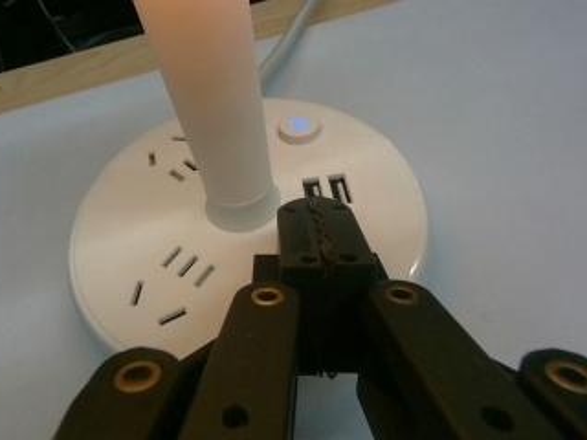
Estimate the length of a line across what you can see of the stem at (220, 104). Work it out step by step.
Real size ≈ 2.2 cm
Opposite edges: (178, 119), (261, 90)
Apparent size = √((261 - 178)² + (119 - 90)²) = 88 px
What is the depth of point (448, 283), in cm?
13.9
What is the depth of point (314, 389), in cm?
11.3
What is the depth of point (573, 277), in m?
0.14
